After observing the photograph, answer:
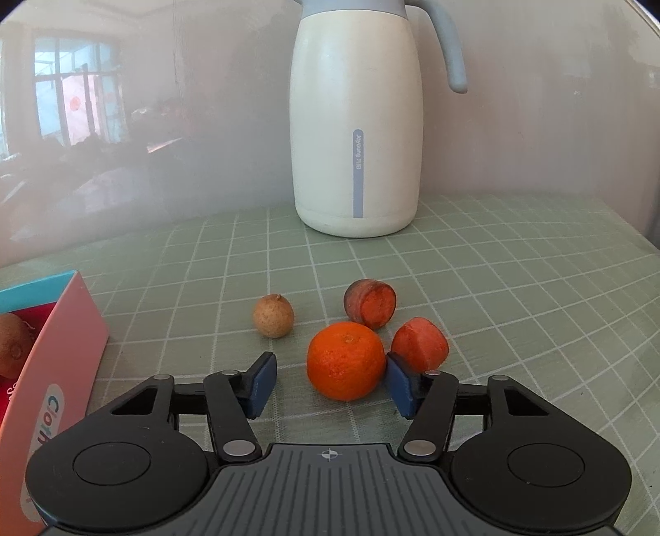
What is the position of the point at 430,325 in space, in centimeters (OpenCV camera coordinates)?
(5.2, 2.1, 15.1)

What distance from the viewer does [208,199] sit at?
369 mm

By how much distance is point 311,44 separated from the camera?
7.93 inches

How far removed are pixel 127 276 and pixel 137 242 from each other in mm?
75

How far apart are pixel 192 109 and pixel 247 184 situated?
0.123 metres

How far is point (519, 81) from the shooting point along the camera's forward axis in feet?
1.037

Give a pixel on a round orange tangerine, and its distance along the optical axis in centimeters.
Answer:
(345, 361), 13.0 centimeters

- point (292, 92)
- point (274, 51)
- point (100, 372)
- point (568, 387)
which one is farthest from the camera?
point (274, 51)

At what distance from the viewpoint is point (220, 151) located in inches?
13.27

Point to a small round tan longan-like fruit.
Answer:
[273, 316]

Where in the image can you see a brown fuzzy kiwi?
(12,344)

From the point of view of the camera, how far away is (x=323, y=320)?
20.2cm

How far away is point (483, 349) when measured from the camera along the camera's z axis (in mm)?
173

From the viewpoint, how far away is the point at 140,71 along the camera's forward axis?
0.835ft

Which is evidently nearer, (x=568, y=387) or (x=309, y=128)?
(x=568, y=387)

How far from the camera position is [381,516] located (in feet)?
0.138

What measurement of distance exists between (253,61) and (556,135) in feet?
1.565

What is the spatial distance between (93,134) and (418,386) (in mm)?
453

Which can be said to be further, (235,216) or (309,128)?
(235,216)

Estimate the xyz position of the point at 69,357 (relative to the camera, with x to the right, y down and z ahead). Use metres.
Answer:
(-0.153, 0.042, 0.129)
